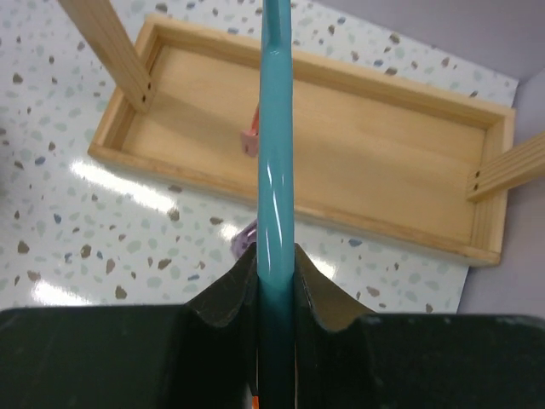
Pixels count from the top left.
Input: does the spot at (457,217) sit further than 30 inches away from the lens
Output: No
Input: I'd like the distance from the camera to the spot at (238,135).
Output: 20.1 inches
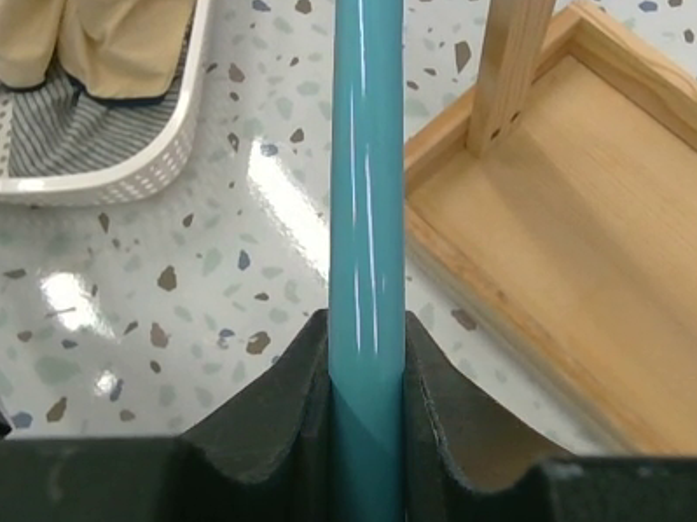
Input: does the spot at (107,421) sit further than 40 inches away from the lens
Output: No
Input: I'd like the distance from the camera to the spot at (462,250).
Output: 20.0 inches
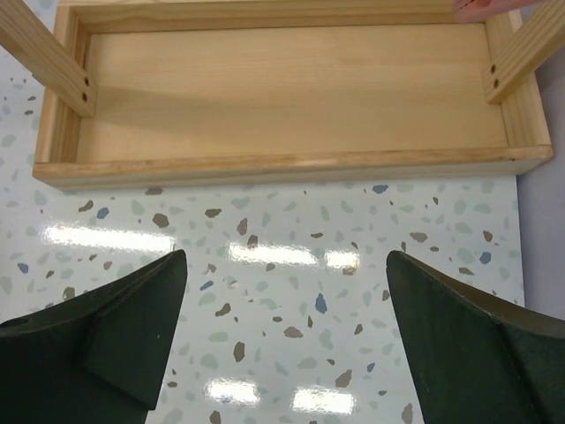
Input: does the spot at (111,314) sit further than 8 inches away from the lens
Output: No
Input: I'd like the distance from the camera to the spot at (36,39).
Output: 13.2 inches
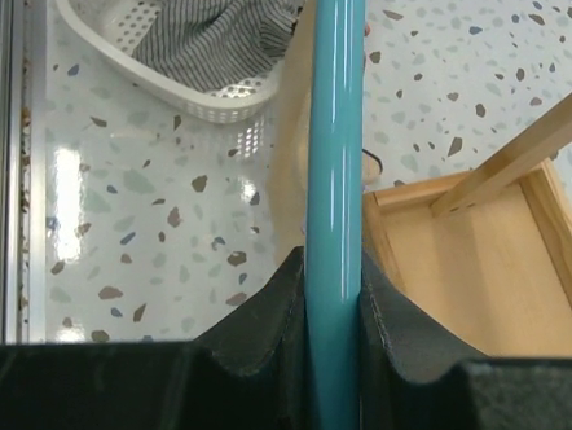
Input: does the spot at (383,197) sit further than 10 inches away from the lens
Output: Yes
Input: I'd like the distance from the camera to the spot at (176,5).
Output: 21.6 inches
